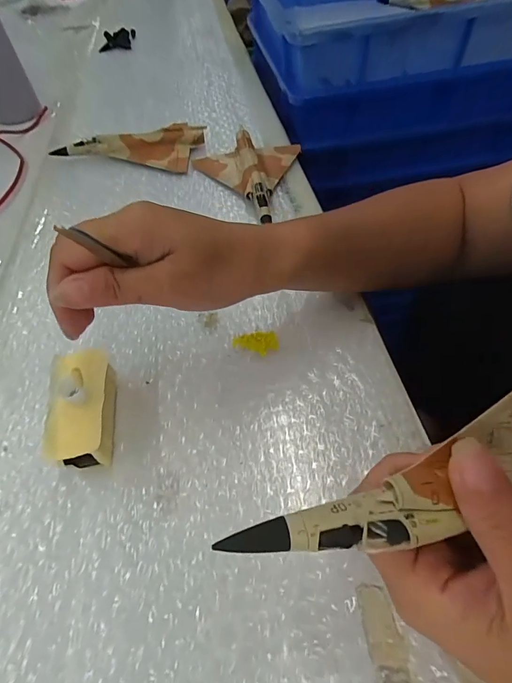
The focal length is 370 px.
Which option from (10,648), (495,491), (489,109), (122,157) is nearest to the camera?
(495,491)

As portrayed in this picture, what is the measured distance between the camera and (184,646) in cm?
16.9

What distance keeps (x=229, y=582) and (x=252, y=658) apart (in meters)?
0.031

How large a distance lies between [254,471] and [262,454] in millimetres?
11

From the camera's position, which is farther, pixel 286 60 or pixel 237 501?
pixel 286 60

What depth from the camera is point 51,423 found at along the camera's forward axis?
0.209 metres

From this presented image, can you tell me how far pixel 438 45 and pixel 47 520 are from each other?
0.601m

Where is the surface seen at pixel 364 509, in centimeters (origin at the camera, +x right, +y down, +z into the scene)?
(3.7, 5.7, 12.6)

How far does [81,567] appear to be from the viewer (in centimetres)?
19.0

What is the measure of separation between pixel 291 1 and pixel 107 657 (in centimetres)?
87.7

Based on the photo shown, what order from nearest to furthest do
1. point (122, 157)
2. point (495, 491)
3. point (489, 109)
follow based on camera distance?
point (495, 491) < point (122, 157) < point (489, 109)

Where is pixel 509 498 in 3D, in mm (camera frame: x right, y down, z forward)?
(79, 49, 116)

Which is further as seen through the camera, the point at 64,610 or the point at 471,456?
the point at 64,610

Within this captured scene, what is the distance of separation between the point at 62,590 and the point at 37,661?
2.7 cm

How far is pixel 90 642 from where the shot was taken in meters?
0.171

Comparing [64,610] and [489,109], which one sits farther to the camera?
[489,109]

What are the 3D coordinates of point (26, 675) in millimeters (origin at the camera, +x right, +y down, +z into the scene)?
(-102, 149, 165)

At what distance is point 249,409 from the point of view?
0.239 meters

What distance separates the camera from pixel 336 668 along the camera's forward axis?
0.162 meters

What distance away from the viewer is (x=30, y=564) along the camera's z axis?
191 millimetres

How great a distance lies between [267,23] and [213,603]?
69.6cm

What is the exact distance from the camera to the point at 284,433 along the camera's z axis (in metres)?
0.228

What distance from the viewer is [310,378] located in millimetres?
249
